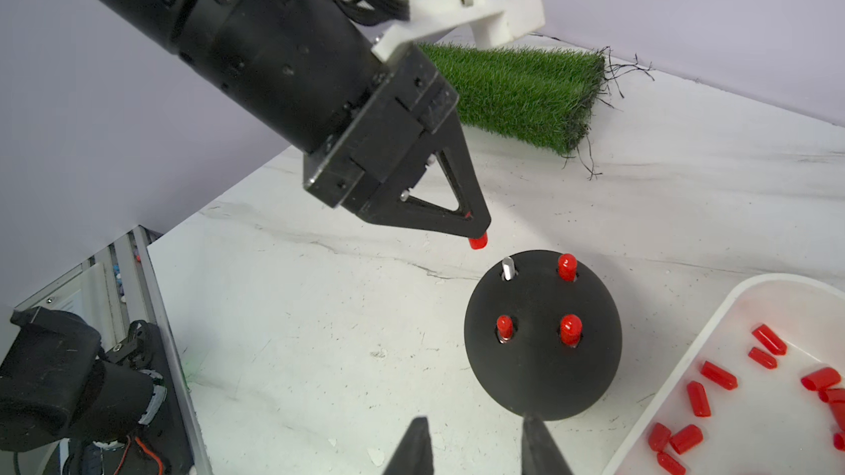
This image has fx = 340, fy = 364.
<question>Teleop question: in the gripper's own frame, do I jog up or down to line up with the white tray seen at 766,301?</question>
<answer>down</answer>
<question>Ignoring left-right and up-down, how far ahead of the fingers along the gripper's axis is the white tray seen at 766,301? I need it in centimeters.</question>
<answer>15.7 cm</answer>
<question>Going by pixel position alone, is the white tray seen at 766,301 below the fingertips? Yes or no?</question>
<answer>no</answer>
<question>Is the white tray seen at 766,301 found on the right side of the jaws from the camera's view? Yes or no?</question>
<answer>yes</answer>
